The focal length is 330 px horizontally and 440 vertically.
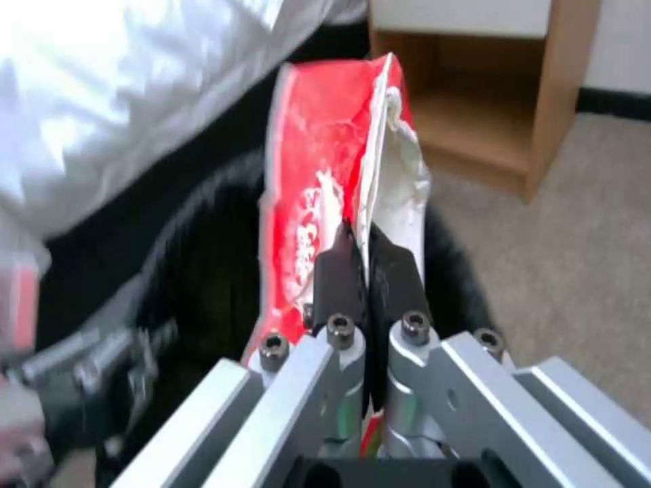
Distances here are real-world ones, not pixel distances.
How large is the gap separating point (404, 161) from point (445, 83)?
954 millimetres

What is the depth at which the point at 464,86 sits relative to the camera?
0.947m

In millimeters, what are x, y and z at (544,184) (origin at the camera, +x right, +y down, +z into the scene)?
(505, -104, 758)

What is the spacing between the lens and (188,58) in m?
0.532

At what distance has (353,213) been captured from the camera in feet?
0.456

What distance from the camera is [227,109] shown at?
0.622 metres

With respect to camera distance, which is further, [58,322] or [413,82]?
[413,82]

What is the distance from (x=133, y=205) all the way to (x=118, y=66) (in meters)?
0.170

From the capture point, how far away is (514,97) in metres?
0.858

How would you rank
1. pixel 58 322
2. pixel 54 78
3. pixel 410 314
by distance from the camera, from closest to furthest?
1. pixel 410 314
2. pixel 54 78
3. pixel 58 322

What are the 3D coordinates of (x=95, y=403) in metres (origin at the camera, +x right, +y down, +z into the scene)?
(-0.147, 0.076, 0.208)

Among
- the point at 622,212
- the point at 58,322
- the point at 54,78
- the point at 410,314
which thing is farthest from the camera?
the point at 622,212

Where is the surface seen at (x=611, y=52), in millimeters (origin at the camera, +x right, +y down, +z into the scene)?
(662, -335, 764)

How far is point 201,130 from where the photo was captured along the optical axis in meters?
0.596

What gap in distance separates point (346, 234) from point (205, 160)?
1.831 feet

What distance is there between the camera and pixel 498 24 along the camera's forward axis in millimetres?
594

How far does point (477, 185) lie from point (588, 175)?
232 mm

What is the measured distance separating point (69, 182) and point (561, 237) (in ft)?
2.826

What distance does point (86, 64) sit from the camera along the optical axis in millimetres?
444

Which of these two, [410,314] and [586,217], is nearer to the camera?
[410,314]

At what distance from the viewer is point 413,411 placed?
9.3 cm

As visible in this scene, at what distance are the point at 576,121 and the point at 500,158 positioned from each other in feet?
0.956

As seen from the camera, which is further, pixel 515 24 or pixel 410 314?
pixel 515 24
